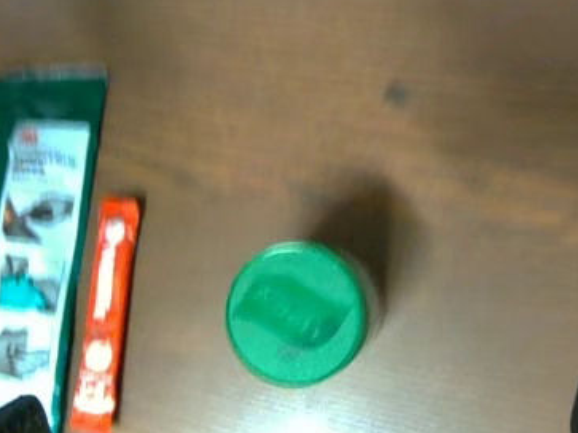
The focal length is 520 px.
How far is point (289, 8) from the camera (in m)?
0.342
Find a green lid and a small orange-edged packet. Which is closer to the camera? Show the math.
Green lid: pixel (296, 303), depth ≈ 23.6 cm
Small orange-edged packet: pixel (96, 400), depth ≈ 34.0 cm
Depths: 23.6 < 34.0
Closer to the camera: green lid
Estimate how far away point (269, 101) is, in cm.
33.9
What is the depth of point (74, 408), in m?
0.346
